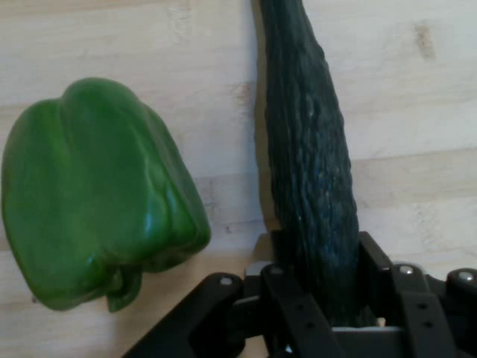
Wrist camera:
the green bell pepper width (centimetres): 7.3
